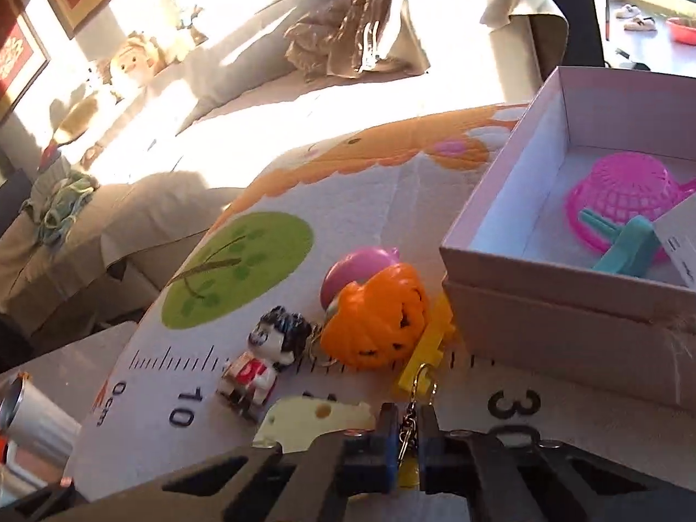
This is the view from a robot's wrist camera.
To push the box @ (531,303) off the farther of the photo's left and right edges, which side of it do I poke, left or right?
right

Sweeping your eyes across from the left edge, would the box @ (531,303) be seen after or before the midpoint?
after

